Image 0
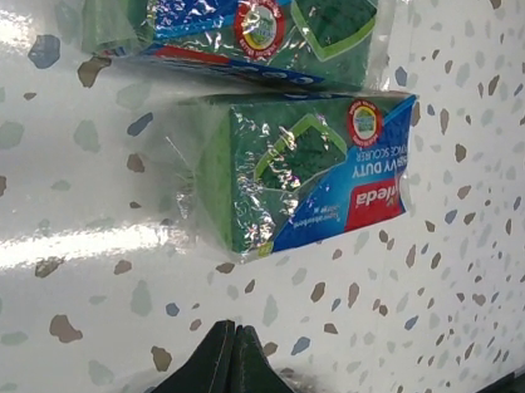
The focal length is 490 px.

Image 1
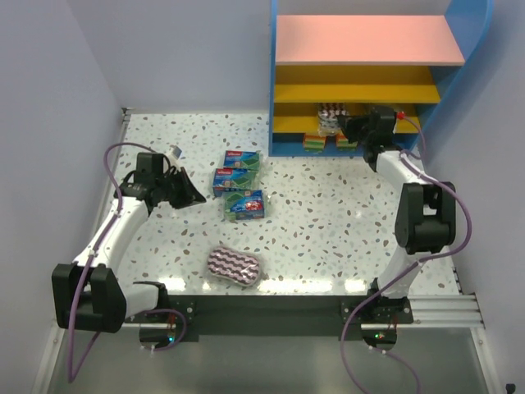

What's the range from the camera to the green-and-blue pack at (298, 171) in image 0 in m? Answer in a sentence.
The green-and-blue pack at (298, 171) in image 0 lies at roughly 0.230 metres from the camera.
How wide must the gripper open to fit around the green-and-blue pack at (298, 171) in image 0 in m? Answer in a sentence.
Side to side, the width of the green-and-blue pack at (298, 171) in image 0 is about 0.070 metres.
